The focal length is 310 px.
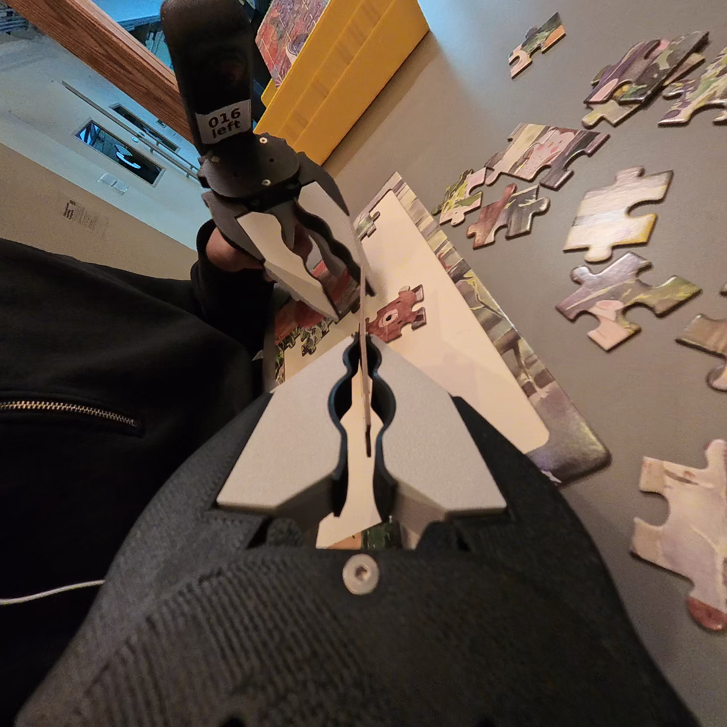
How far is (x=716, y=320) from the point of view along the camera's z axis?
0.101 metres

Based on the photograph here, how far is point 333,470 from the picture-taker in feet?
0.233

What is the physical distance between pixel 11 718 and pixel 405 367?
0.263m

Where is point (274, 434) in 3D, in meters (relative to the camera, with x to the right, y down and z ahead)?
(-0.024, 0.019, 0.080)

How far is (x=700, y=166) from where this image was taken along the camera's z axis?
121mm

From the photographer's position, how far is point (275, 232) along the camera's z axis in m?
0.221

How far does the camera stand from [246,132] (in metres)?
0.236

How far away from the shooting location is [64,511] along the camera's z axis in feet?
0.638

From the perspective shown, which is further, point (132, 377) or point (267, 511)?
point (132, 377)

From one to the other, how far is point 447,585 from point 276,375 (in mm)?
297

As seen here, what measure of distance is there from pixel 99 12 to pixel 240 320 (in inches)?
75.65

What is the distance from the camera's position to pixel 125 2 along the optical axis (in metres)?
4.144

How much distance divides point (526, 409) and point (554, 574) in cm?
9.1

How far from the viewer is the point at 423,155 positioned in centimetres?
27.5

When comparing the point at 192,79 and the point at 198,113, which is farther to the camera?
the point at 198,113

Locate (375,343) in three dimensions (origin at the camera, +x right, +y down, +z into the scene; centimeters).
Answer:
(0.5, -0.8, 12.2)

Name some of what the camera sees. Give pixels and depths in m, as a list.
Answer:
- yellow bin (346, 67): 0.385 m
- grey table (511, 98): 0.217 m

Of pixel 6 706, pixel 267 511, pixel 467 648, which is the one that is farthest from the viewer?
pixel 6 706
